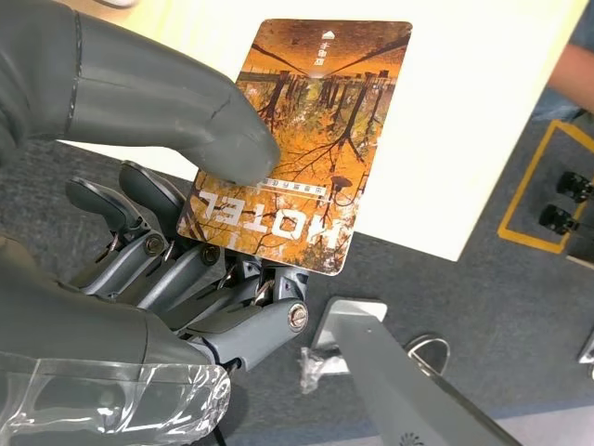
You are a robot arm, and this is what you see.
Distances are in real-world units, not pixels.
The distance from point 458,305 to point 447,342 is 21 cm.
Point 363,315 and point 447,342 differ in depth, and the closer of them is point 363,315.
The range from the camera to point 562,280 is 233 cm.
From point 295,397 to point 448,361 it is 88 cm.
